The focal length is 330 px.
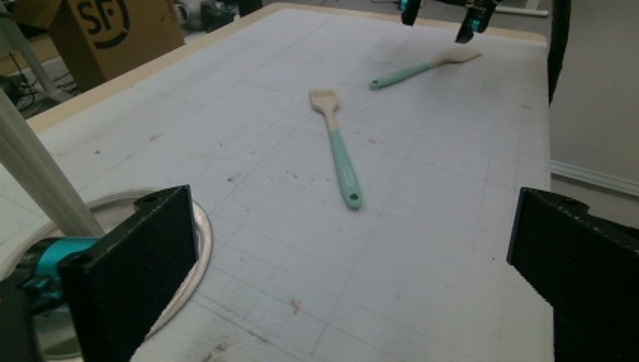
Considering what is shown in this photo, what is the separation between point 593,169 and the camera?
3.927 ft

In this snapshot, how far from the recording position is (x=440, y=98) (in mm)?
398

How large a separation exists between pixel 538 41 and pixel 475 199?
1.404 feet

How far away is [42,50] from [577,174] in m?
2.951

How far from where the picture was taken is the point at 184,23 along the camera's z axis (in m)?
2.250

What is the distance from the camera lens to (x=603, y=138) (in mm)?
1338

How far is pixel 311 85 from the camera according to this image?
0.431 meters

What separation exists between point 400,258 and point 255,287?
10.3 centimetres

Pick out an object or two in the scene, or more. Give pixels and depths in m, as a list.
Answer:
- plain spatula (418, 70): 0.449 m
- slotted spatula (336, 142): 0.327 m

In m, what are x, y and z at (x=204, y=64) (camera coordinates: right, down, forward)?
(-0.174, -0.175, 0.490)

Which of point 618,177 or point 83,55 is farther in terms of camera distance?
point 83,55

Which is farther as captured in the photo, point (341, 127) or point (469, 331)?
point (341, 127)

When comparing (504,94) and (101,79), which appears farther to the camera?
(101,79)

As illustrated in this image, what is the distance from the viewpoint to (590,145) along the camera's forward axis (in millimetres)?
1307

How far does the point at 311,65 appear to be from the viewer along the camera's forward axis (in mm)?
475

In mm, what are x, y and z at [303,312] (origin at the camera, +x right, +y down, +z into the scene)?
(-10, 83, 205)

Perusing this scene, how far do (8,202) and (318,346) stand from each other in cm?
29.4

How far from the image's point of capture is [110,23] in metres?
1.427
